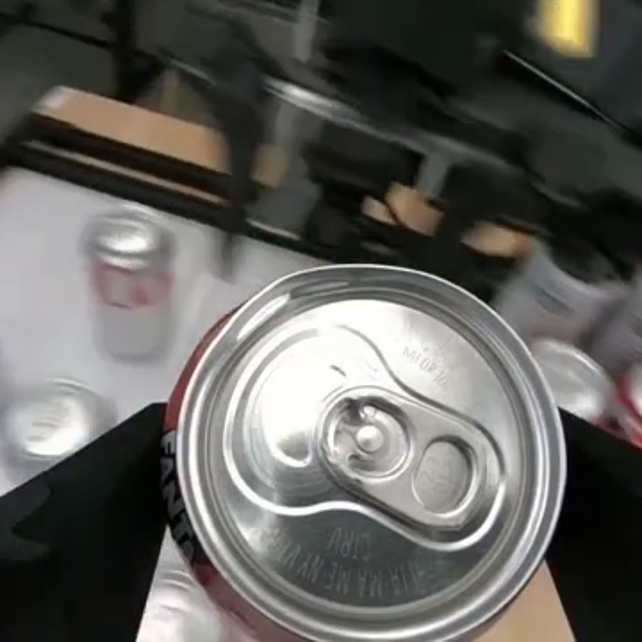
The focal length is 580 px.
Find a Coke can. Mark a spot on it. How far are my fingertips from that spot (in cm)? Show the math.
Where the fingertips would meet: at (333, 427), depth ≈ 11.0 cm
Coke can: at (364, 457), depth ≈ 8.5 cm
Ahead = object depth - fingertip depth = 8.5 - 11.0 = -2.5 cm
Right of the fingertips ≈ 0.2 cm
Down from the fingertips ≈ 0.0 cm
Straight-line distance = √(ahead² + right² + down²) = √((-2.5)² + 0.2² + 0.0²) = 2.5 cm
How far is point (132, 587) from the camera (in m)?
0.087
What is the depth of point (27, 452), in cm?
30.5
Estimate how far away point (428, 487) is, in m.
0.085
